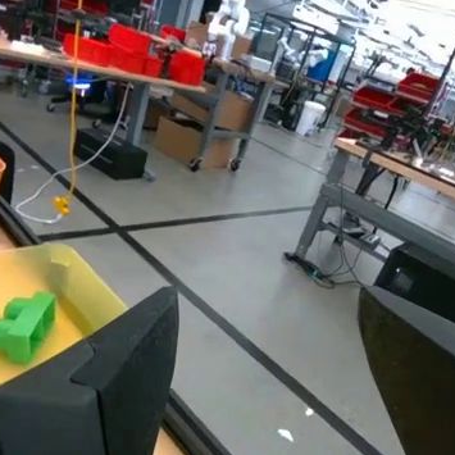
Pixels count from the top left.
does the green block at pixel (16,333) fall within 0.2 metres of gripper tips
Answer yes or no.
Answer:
no
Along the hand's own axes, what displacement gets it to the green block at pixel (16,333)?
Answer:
left 0.184 metres, down 0.141 metres and forward 0.190 metres
